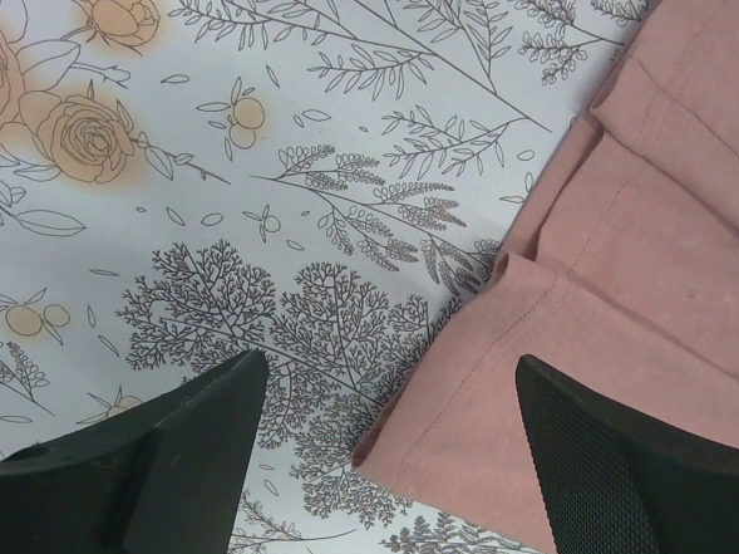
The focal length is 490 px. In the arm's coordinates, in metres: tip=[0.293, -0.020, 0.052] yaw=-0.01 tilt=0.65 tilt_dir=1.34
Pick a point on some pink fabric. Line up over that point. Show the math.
Pink fabric: at (648, 277)
Spot straight below the gripper: (371, 329)
Error right in the picture ≈ 0.110 m
Error up in the picture ≈ 0.018 m
Picture right, in the arm's axes = (cos(yaw), sin(yaw)) = (cos(-0.01), sin(-0.01)) = (1.000, -0.010)
Picture up, in the arm's axes = (-sin(yaw), cos(yaw)) = (0.010, 1.000)
Move = error right × picture right + error up × picture up = 0.110 × (1.000, -0.010) + 0.018 × (0.010, 1.000) = (0.110, 0.017) m
Goal = tip + move = (0.293, -0.020) + (0.110, 0.017) = (0.403, -0.003) m
Length of the move = √(0.110² + 0.017²) = 0.111 m
Lined up before the move (within 0.02 m)? 0.111 ≥ 0.02, so no
